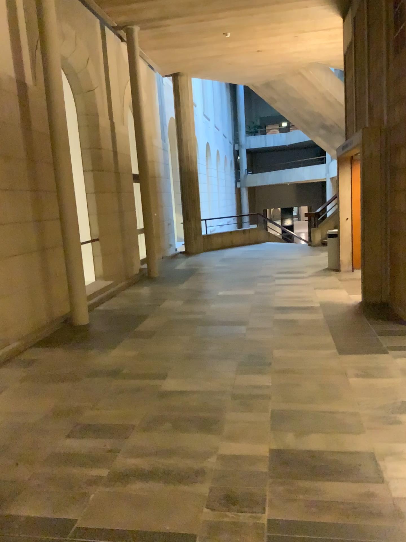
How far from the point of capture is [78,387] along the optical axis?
381 centimetres

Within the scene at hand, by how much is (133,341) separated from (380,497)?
10.5 feet

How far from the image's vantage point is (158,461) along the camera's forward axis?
264 centimetres

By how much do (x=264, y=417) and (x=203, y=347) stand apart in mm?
1599

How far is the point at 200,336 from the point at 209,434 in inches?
80.9

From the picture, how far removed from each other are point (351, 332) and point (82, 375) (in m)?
2.71

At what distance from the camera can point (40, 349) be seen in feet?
16.1

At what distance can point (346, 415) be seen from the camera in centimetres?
303

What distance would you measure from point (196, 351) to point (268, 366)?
82cm

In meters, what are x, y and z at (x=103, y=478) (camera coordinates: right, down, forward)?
(-0.55, 1.19, 2.52)

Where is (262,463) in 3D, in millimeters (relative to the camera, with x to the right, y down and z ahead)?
(339, 1120, 2547)

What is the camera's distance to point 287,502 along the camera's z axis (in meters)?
2.22

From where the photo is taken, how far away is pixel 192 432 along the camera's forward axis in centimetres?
295

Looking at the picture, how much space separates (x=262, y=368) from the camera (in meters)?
3.93

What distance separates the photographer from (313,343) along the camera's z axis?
4477 mm

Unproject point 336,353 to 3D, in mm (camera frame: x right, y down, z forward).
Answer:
(1233, 813, 4148)

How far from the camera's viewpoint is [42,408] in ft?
11.3

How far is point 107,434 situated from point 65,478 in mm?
487
